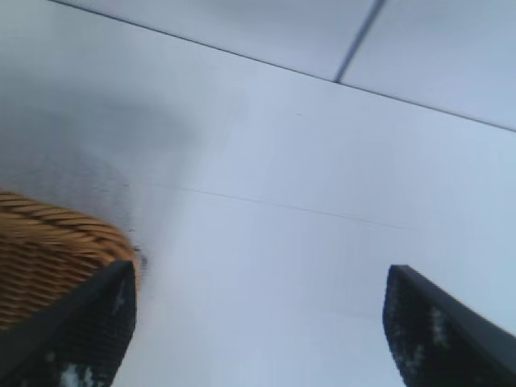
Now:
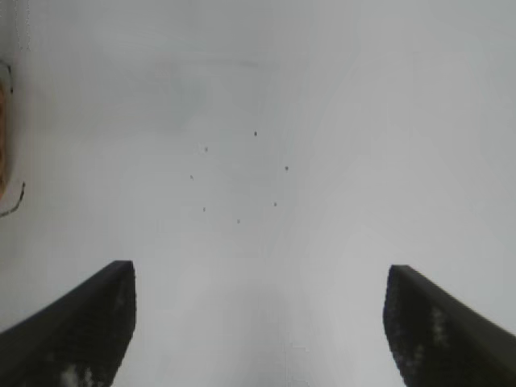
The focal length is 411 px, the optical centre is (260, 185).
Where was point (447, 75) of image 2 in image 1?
out of view
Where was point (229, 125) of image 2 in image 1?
out of view
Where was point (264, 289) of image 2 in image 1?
out of view
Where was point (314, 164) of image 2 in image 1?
out of view
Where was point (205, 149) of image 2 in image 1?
out of view
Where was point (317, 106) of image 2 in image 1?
out of view
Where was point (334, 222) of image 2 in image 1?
out of view
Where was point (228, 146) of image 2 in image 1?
out of view
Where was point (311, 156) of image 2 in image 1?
out of view
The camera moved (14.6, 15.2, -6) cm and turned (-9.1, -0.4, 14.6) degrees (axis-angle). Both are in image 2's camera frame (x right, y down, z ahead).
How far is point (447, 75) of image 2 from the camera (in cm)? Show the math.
Same point in image 1: out of view, so can't triangulate
Depth ≈ 37.8 cm
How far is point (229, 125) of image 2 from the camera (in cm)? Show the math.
Same point in image 1: out of view, so can't triangulate
Depth ≈ 38.2 cm
